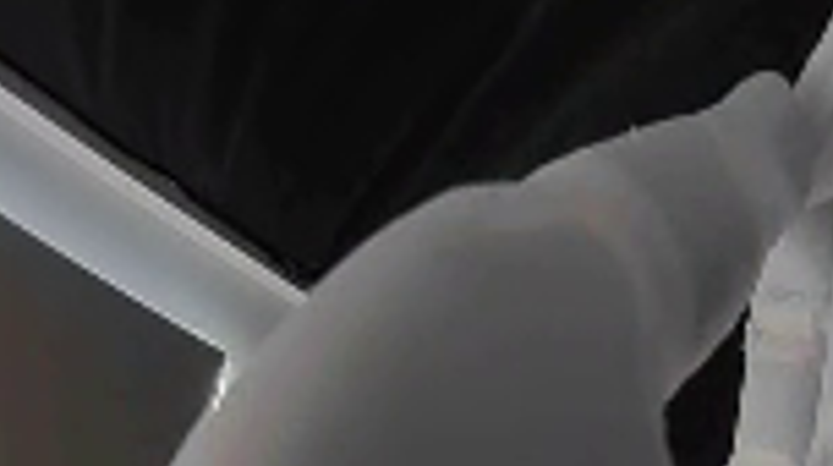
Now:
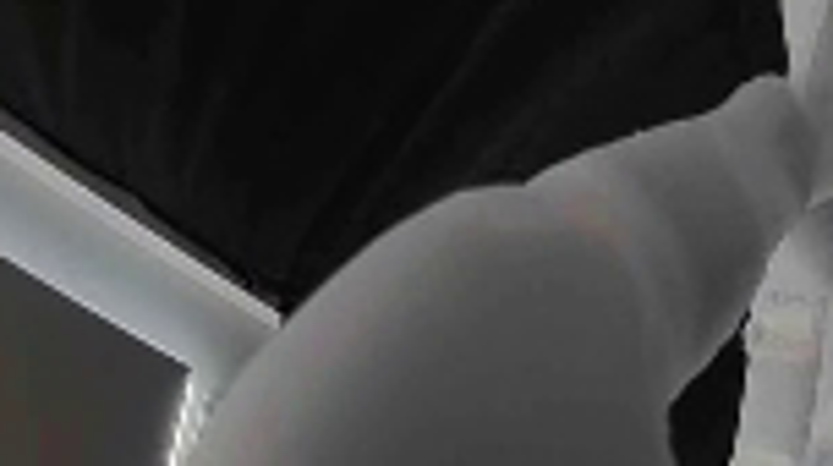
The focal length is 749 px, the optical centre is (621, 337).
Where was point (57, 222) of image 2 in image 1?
[94, 206]
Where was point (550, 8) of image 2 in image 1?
out of view
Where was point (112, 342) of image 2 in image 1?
[147, 327]
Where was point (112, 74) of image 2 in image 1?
[150, 59]
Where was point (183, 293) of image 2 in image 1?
[219, 278]
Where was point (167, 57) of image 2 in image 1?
[205, 43]
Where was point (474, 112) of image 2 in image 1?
[515, 102]
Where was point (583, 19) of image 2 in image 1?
[627, 10]
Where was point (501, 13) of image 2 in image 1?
[543, 3]
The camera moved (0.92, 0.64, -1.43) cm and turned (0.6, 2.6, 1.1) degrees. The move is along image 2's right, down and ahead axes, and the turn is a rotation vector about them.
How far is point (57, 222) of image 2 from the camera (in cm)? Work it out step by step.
Match in image 1: (94, 206)
Lens distortion: too large to triangulate
Depth by eye ≈ 113.5 cm
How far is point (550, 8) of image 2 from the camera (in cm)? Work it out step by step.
Match in image 1: out of view, so can't triangulate
Depth by eye ≈ 114.2 cm
